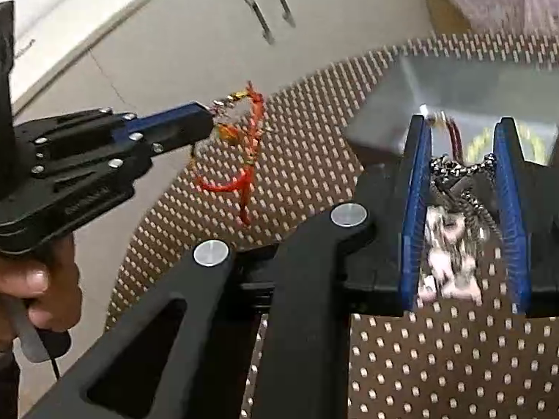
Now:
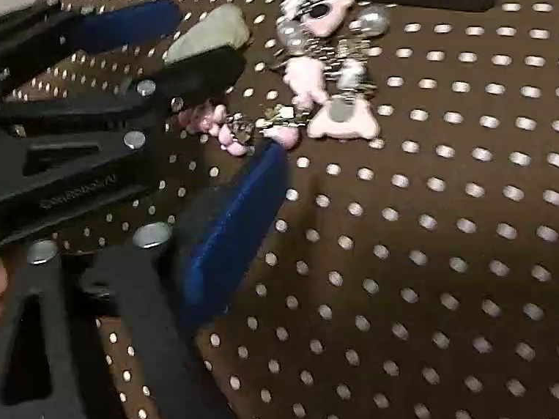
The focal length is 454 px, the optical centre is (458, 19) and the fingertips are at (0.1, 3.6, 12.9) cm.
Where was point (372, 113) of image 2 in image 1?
[478, 286]
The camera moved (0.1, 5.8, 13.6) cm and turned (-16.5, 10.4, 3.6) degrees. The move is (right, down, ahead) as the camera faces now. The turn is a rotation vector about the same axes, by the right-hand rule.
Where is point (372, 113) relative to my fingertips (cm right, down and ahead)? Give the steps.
Match in image 1: (478, 286)
Lens distortion: too large to triangulate
Depth: about 15.2 cm
Right of the camera: about -3.0 cm
Down from the camera: about 3.3 cm
Offset = (right, down, depth) - fingertips = (-3.0, 3.3, 15.2) - (0.1, 3.6, 12.9) = (-3.1, -0.3, 2.3) cm
Between the fingers? no
